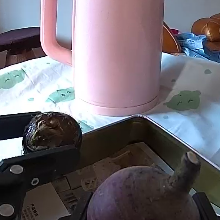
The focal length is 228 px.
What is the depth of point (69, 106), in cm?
33.6
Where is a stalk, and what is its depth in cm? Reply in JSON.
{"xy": [184, 173], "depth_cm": 8.2}
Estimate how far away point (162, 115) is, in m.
0.33
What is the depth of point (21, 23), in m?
1.82
